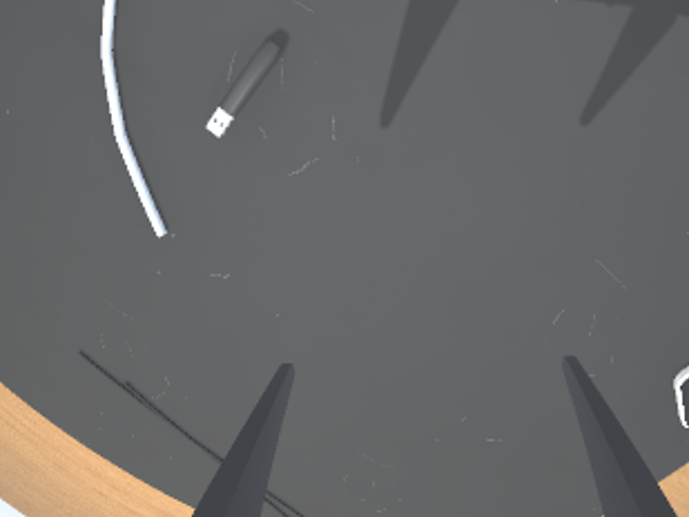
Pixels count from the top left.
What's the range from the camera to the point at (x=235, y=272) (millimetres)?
229 millimetres
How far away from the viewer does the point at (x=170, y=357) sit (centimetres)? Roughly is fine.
27 centimetres
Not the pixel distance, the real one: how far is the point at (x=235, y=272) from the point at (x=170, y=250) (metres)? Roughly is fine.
0.04 metres
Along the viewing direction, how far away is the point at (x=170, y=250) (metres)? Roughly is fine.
0.23 metres
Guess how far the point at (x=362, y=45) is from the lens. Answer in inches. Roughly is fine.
7 inches
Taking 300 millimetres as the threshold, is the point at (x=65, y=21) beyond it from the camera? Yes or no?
no
